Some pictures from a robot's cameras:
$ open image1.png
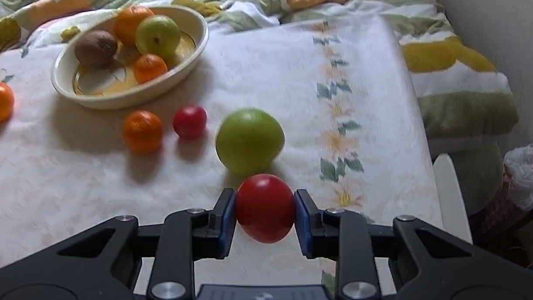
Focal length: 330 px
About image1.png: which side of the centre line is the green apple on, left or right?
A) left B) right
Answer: A) left
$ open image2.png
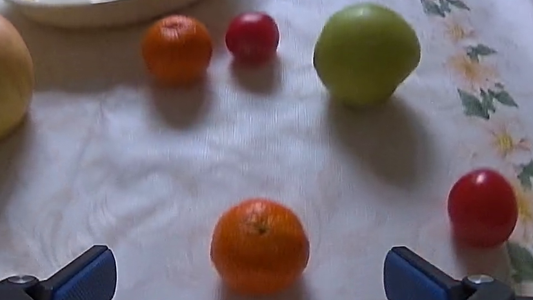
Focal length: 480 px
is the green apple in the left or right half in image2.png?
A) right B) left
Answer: A) right
